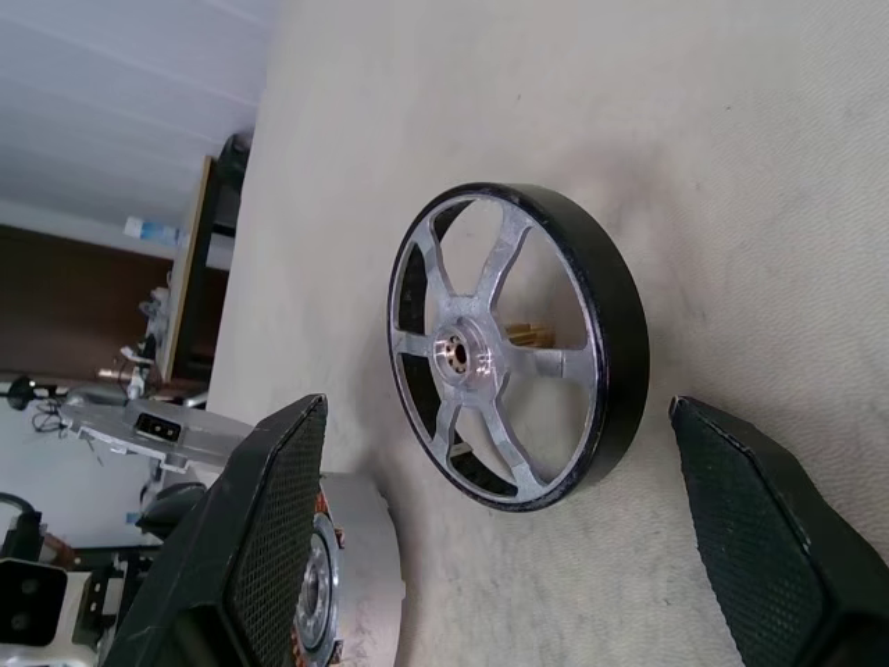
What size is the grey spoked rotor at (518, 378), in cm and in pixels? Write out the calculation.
Real size: about 7.1 cm
Opposite edges: (518, 185), (518, 510)
Size in pixels = 510 - 185 = 325 px
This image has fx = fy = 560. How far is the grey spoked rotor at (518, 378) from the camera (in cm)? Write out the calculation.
Distance = focal length * real size / size in pixels = 560 * 7.1 / 325 = 12.2 cm
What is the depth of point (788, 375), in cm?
9.6
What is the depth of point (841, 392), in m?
0.090
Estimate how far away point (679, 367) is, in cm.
11.3
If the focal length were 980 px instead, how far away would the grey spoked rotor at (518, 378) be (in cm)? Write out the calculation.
Distance = focal length * real size / size in pixels = 980 * 7.1 / 325 = 21.4 cm
